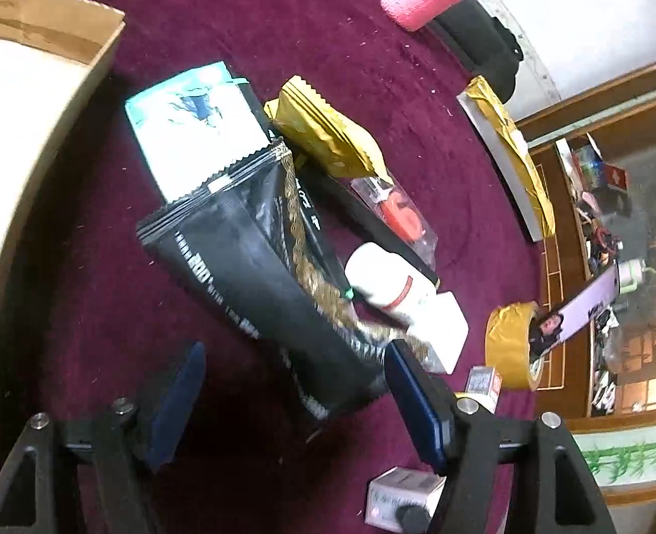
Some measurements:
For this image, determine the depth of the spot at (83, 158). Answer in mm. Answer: 106
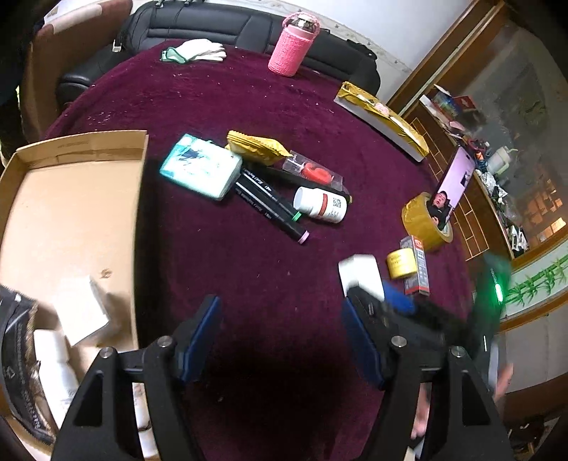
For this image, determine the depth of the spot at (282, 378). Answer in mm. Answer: 166
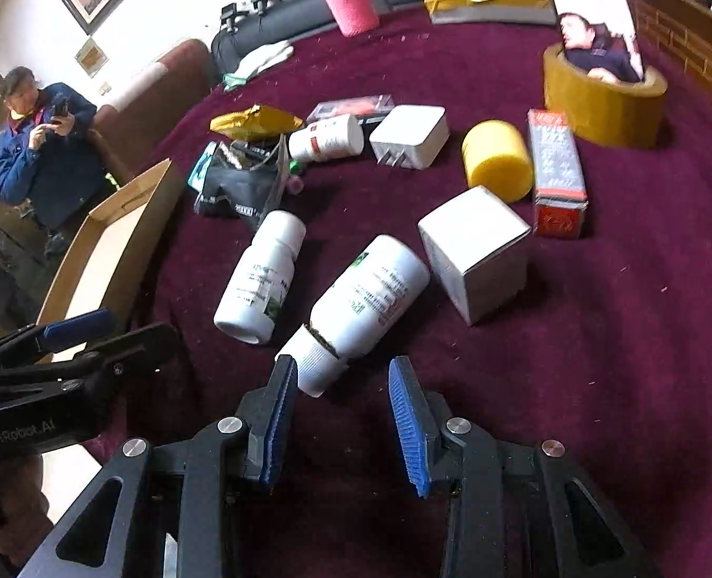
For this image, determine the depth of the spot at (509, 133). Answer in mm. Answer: 148
